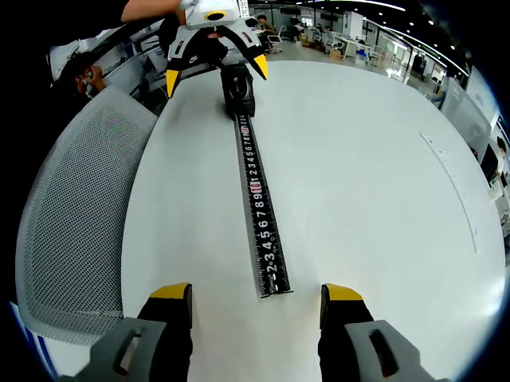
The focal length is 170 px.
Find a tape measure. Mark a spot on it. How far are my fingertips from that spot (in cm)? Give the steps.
Where the fingertips would meet: pixel (262, 279), depth ≈ 12.5 cm
Tape measure: pixel (272, 276), depth ≈ 12.9 cm
Ahead = object depth - fingertip depth = 12.9 - 12.5 = 0.4 cm
Right of the fingertips ≈ 0.8 cm
Down from the fingertips ≈ -0.1 cm
Straight-line distance = √(ahead² + right² + down²) = √(0.4² + 0.8² + (-0.1)²) = 0.9 cm
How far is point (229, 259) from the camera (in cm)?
14.6
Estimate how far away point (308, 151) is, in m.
0.19
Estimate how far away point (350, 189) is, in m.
0.16
